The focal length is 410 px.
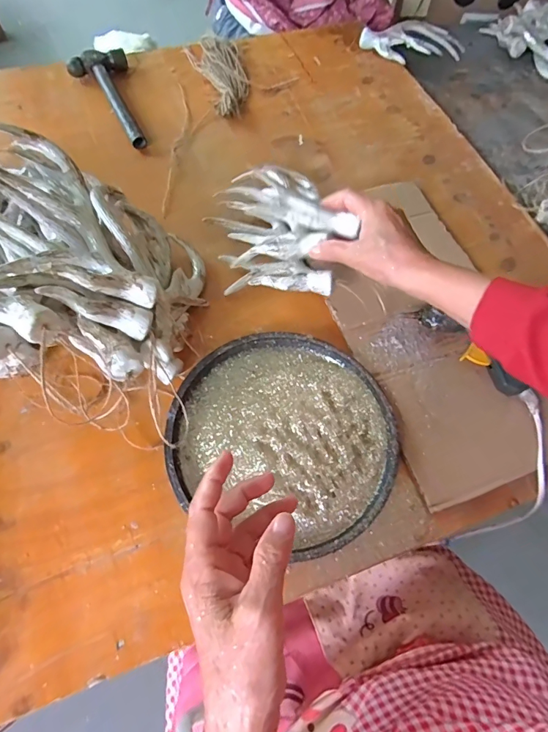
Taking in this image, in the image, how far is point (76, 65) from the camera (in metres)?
0.699

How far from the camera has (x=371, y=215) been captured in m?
0.401

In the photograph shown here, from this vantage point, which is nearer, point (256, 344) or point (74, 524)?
point (74, 524)

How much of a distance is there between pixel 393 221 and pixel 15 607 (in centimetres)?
48.5

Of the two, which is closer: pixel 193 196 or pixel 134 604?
pixel 134 604

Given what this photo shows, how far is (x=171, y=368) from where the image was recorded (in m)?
0.434

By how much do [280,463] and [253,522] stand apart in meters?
0.114

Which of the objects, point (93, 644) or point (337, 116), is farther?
point (337, 116)

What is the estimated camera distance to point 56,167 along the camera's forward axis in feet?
1.441

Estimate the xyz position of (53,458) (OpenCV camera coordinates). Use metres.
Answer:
(-0.221, 0.092, 0.415)

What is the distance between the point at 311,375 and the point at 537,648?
385 mm

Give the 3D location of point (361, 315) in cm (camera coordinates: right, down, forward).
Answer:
(10.6, -6.2, 50.1)

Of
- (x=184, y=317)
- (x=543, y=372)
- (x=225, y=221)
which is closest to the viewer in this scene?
(x=543, y=372)

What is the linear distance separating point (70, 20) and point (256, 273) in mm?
2450

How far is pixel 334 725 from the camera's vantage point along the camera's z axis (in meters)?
0.354

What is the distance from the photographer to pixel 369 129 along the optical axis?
688mm

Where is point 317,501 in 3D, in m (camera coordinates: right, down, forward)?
(0.043, 0.133, 0.406)

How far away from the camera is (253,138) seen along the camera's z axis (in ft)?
2.167

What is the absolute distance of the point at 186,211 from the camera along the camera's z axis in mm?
573

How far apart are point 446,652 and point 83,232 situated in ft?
1.785

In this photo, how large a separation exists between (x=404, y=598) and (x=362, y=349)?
11.36 inches

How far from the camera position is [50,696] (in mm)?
333

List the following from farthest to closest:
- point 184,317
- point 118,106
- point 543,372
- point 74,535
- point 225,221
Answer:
1. point 118,106
2. point 225,221
3. point 184,317
4. point 74,535
5. point 543,372
